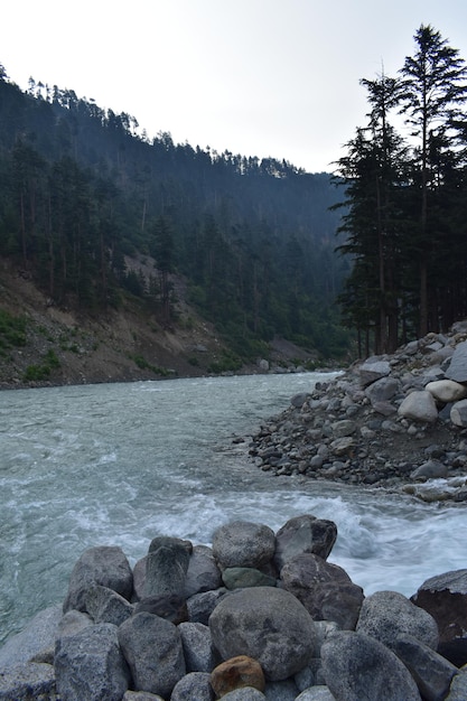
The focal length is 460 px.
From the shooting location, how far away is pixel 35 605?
6.19 metres

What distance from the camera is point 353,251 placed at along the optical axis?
29203 mm

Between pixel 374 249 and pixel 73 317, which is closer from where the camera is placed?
pixel 374 249

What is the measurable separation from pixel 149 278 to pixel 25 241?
21116 mm

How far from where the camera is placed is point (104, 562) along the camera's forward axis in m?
5.86

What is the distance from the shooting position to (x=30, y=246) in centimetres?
5591

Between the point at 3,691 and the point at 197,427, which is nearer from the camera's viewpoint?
the point at 3,691

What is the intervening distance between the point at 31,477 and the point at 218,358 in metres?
52.0

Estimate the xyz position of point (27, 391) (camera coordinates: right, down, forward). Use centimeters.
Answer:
(-1561, 310, 3516)

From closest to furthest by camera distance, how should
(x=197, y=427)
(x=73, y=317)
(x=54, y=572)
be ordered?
(x=54, y=572) → (x=197, y=427) → (x=73, y=317)

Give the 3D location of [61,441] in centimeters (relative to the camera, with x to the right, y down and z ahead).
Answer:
(-612, 324, 1645)

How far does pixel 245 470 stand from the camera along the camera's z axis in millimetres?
12930

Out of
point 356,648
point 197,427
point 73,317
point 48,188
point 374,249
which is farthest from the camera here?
point 48,188

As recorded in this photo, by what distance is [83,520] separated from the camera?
9125mm

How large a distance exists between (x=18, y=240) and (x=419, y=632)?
197ft

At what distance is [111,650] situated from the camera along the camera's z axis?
4.09 m

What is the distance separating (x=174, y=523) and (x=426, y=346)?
12.8 m

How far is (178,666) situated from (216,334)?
6850 centimetres

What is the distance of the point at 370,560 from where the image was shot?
24.3 ft

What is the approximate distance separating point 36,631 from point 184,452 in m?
9.90

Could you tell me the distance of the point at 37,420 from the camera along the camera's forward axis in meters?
21.2

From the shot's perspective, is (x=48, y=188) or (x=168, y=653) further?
(x=48, y=188)

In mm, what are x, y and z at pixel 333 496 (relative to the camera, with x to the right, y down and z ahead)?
(2222, 3258, 10344)
